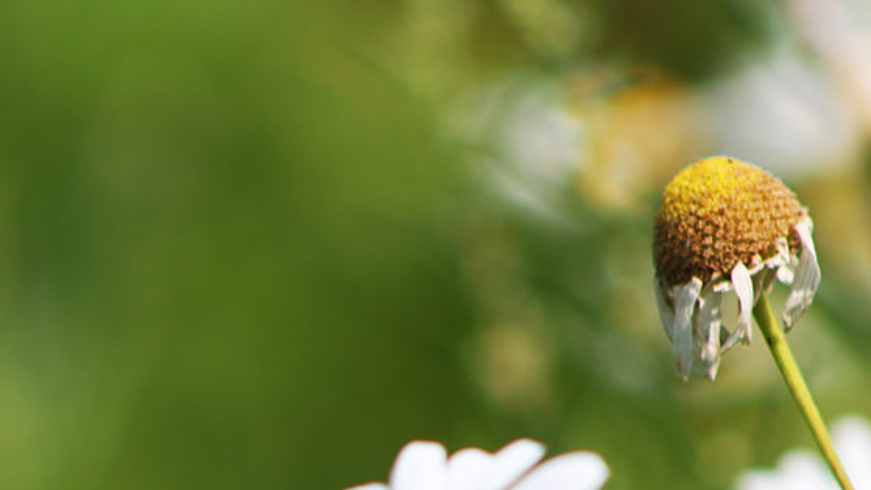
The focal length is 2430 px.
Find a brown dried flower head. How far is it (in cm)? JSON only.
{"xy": [726, 256], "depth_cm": 14.2}
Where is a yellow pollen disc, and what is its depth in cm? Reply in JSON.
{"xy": [722, 220], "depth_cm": 14.1}
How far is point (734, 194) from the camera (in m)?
0.142
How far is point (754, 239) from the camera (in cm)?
14.1
